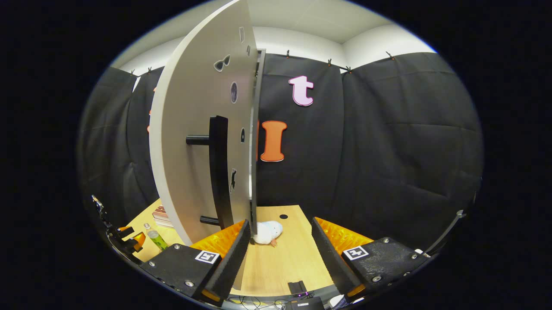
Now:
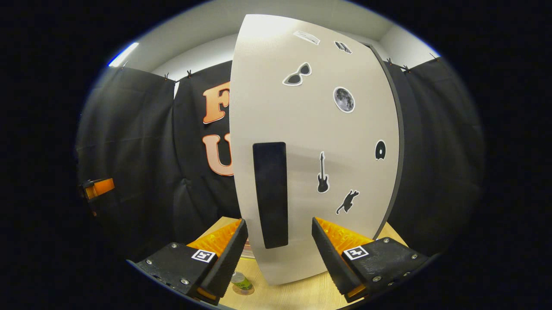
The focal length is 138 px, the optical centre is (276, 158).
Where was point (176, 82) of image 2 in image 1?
[137, 77]
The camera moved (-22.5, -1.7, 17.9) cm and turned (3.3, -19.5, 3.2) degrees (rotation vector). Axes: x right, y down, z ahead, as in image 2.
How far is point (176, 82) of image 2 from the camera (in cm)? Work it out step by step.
Same point in image 1: (137, 77)
Lens distortion: too large to triangulate
Depth by eye ≈ 58.7 cm
